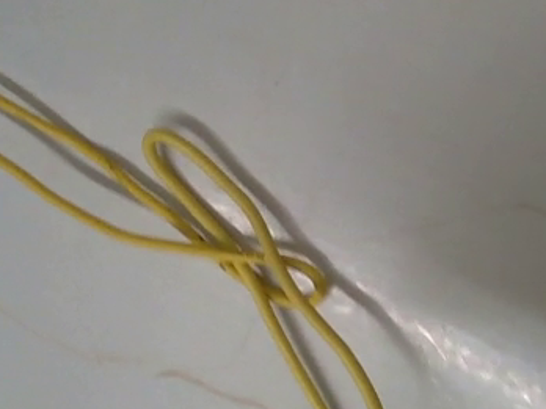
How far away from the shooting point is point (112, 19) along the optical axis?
0.149m

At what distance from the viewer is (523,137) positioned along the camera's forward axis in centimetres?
11.6

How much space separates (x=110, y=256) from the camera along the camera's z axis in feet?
0.535

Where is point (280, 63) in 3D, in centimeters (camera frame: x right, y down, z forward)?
(0.2, -3.0, 13.4)

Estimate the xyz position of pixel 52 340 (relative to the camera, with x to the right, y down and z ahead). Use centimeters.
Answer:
(-6.2, 3.9, 17.8)

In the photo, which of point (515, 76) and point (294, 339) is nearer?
point (515, 76)

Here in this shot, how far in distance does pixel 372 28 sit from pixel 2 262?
0.398 ft

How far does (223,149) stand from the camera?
5.65 inches

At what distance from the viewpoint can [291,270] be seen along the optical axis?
14.2cm

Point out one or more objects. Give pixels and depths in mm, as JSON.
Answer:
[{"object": "small knot", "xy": [275, 275], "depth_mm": 141}]

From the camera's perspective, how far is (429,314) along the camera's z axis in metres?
0.130

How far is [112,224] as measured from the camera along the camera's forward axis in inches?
6.33

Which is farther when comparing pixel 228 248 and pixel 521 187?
pixel 228 248

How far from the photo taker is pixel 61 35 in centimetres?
15.6

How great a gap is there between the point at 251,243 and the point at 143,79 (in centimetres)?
4.5

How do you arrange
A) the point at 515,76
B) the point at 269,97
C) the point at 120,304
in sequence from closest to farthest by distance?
the point at 515,76
the point at 269,97
the point at 120,304

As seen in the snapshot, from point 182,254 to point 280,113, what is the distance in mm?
43
